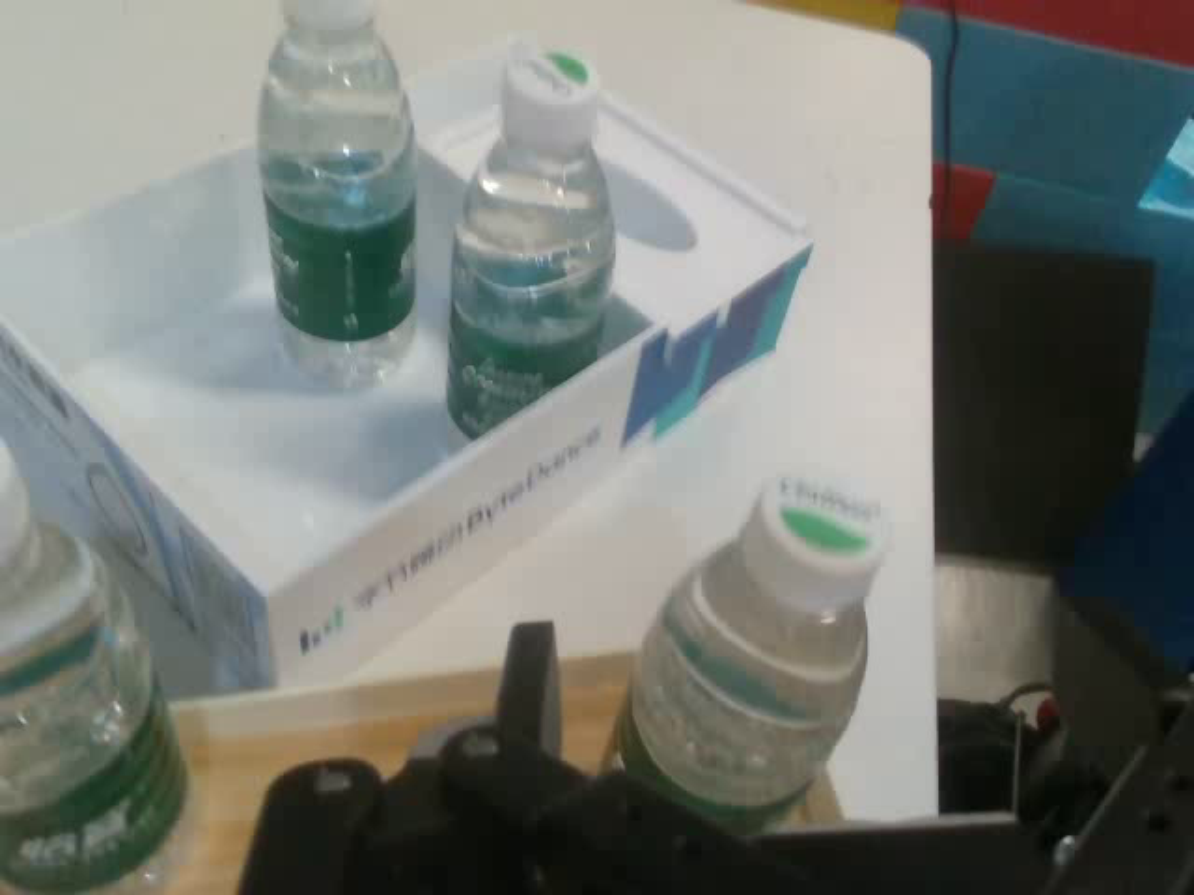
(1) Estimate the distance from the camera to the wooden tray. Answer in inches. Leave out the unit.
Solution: 15.5
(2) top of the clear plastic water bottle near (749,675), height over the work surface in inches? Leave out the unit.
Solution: 7.0
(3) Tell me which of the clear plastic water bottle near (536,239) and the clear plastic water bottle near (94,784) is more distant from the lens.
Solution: clear plastic water bottle near (536,239)
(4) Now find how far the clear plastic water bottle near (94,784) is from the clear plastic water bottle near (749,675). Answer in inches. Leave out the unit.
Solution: 6.6
